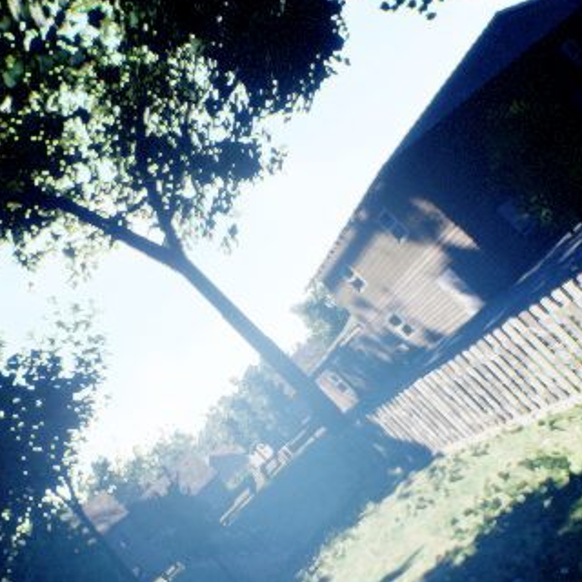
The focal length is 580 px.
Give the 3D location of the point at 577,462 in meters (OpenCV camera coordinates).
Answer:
(2.90, 1.79, 5.94)

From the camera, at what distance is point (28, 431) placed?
33.5m

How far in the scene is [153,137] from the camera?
21.3m

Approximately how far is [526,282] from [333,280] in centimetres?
1306

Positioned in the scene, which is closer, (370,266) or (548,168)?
(548,168)

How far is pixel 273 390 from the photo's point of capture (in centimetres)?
4904

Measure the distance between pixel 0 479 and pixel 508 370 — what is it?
21677 millimetres

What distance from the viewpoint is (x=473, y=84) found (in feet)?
93.3

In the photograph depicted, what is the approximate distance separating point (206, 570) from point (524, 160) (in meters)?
23.0

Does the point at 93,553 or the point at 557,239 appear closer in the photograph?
the point at 93,553

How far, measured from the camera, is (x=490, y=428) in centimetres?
904

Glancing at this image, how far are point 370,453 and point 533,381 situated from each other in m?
5.55

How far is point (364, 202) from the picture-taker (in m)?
27.1

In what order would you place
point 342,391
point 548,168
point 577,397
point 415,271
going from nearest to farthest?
point 577,397
point 548,168
point 415,271
point 342,391

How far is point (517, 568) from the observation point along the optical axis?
4.90 metres

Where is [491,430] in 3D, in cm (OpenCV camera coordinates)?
(308, 220, 897)

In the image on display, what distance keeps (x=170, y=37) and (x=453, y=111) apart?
45.9ft

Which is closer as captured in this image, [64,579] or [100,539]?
[64,579]

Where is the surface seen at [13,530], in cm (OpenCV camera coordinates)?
(-1500, 1295, 2886)

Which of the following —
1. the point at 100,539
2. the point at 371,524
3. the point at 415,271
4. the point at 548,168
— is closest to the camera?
the point at 371,524

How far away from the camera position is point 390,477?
1192 centimetres

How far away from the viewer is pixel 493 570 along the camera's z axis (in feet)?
17.3

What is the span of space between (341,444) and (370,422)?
195 cm
